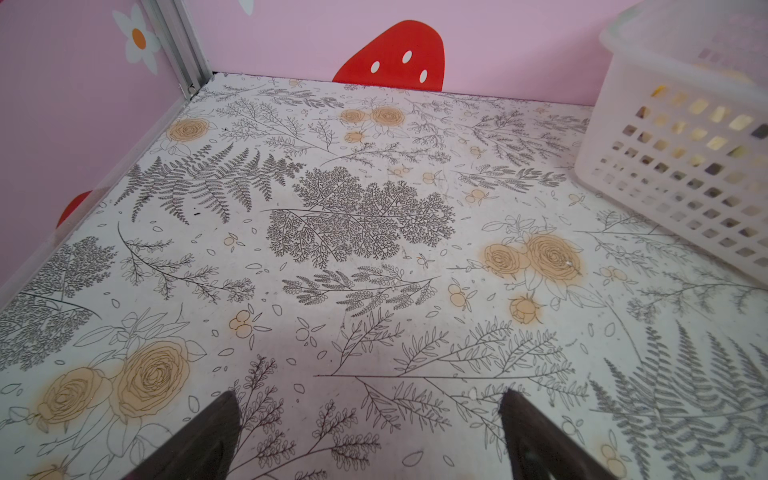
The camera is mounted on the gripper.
Is the basket near (673, 152) found on the right side of the jaws from the camera's view? True or false? -> true
Quick one: in the hand's frame, is the basket near (673, 152) up or down from the tool line, and how far? -> up by 0.061 m
